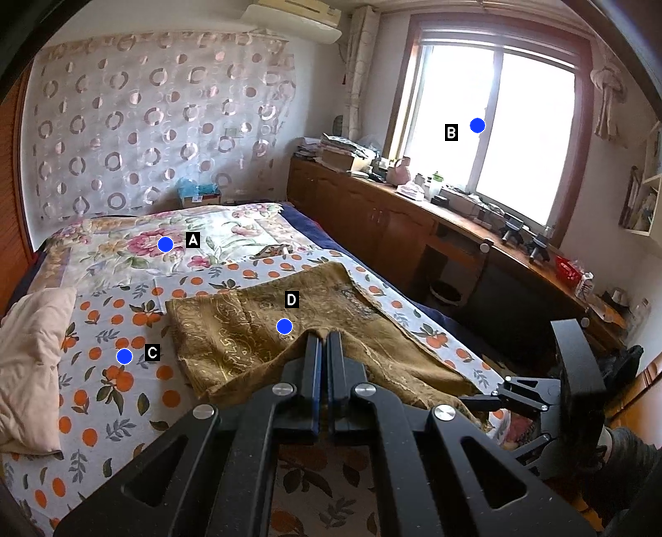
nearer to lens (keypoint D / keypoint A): keypoint D
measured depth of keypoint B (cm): 133.2
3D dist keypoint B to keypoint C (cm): 209.2
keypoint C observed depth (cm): 22.6
